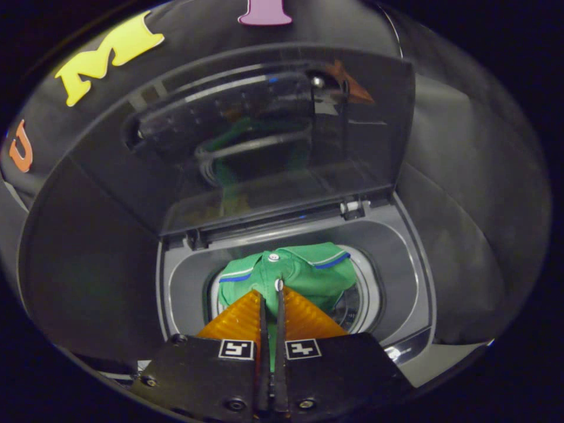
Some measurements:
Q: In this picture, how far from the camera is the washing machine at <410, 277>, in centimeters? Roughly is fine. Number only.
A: 17
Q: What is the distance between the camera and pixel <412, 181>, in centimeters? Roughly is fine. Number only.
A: 47
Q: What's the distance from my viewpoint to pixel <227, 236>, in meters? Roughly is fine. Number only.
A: 0.25
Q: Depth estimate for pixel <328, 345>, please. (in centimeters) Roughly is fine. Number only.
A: 6
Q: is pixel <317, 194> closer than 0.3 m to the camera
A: Yes.
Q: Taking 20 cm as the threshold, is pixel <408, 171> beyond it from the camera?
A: Yes.
